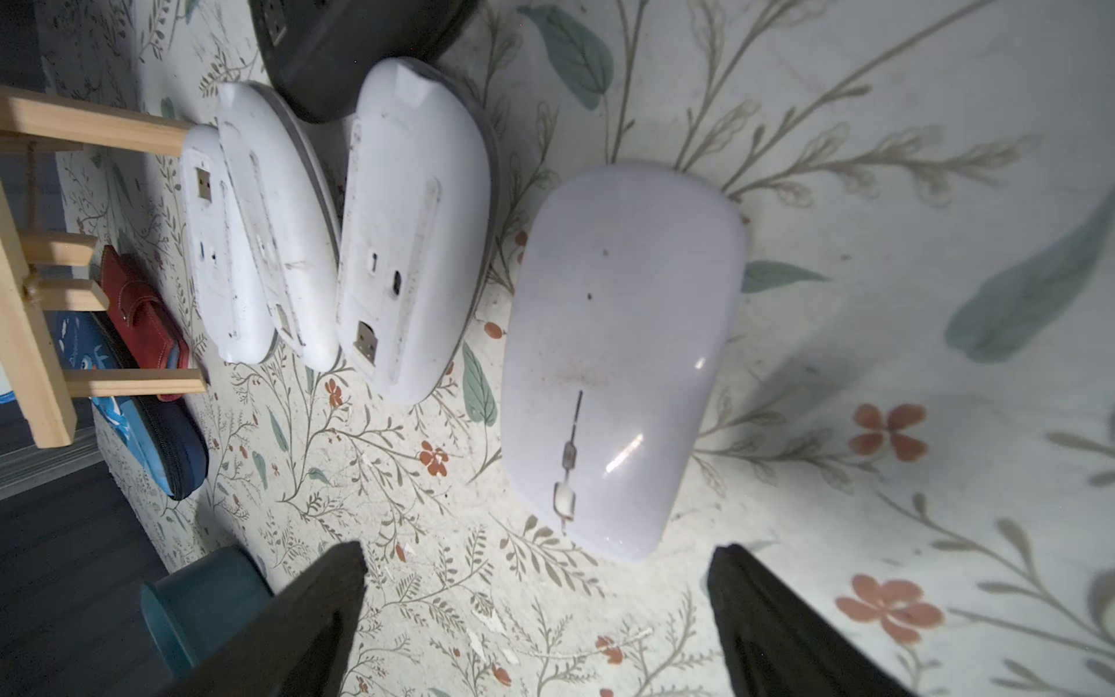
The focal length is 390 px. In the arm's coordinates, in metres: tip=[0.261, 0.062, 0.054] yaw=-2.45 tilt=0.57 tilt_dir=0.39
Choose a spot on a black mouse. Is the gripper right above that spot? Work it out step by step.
Black mouse: pixel (339, 54)
Spot straight below the gripper: (586, 504)
Gap right in the picture ≈ -0.082 m
Gap up in the picture ≈ 0.117 m
Picture right, in the arm's axes = (cos(yaw), sin(yaw)) = (cos(-2.45), sin(-2.45)) = (-0.770, -0.638)
Picture up, in the arm's axes = (-sin(yaw), cos(yaw)) = (0.638, -0.770)
Move = gap right × picture right + gap up × picture up = -0.082 × (-0.770, -0.638) + 0.117 × (0.638, -0.770) = (0.138, -0.038) m
Goal = tip + move = (0.261, 0.062) + (0.138, -0.038) = (0.399, 0.024) m
Length of the move = √(0.138² + (-0.038)²) = 0.143 m
Lined up (within 0.02 m)? 0.143 ≥ 0.02, so no
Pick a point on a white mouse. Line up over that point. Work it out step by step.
White mouse: pixel (615, 338)
Spot straight below the gripper: (586, 504)
Gap right in the picture ≈ 0.007 m
Gap up in the picture ≈ 0.049 m
Picture right, in the arm's axes = (cos(yaw), sin(yaw)) = (cos(-2.45), sin(-2.45)) = (-0.770, -0.638)
Picture up, in the arm's axes = (-sin(yaw), cos(yaw)) = (0.638, -0.770)
Move = gap right × picture right + gap up × picture up = 0.007 × (-0.770, -0.638) + 0.049 × (0.638, -0.770) = (0.026, -0.042) m
Goal = tip + move = (0.261, 0.062) + (0.026, -0.042) = (0.287, 0.020) m
Length of the move = √(0.026² + (-0.042)²) = 0.049 m
Lined up to begin with (within 0.02 m)? 0.049 ≥ 0.02, so no
